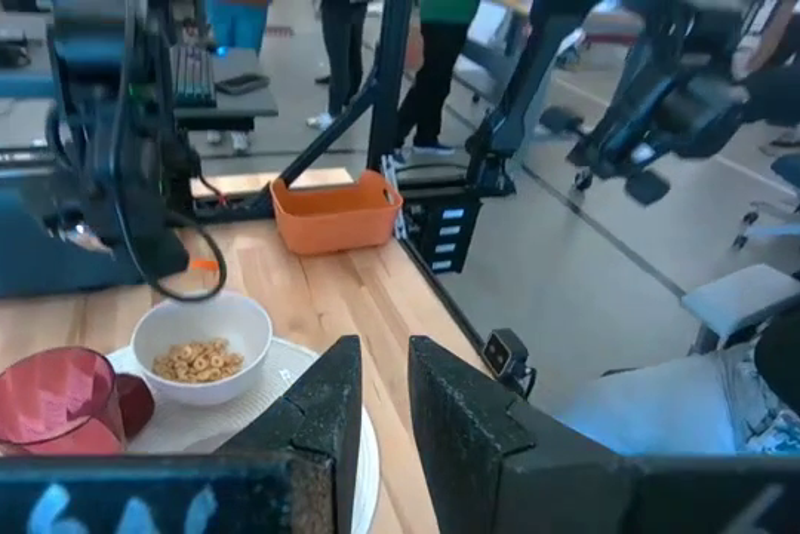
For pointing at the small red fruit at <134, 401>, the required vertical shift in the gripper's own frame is down.
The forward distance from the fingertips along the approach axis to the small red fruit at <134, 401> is 31.1 centimetres.
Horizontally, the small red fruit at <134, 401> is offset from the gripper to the left.
